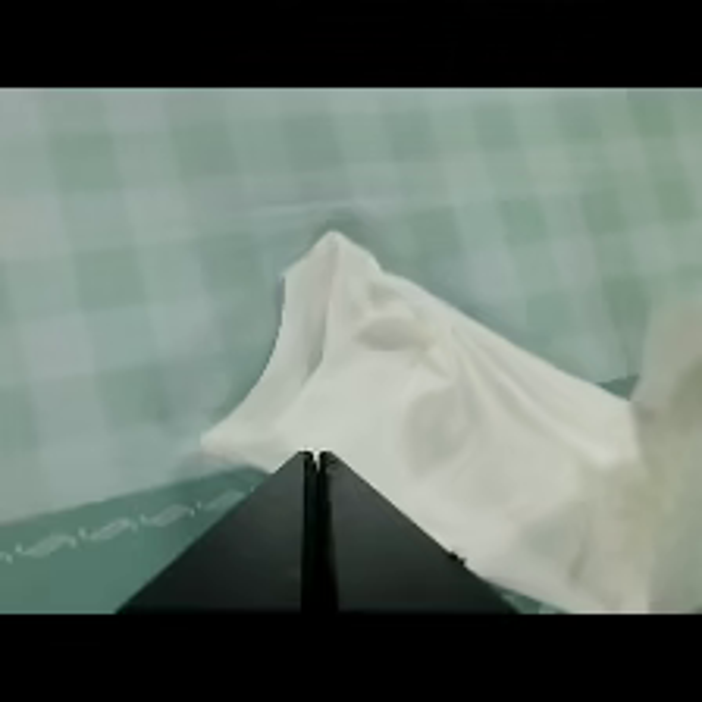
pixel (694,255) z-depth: 59 cm
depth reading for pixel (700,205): 60 cm
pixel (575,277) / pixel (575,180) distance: 8 cm
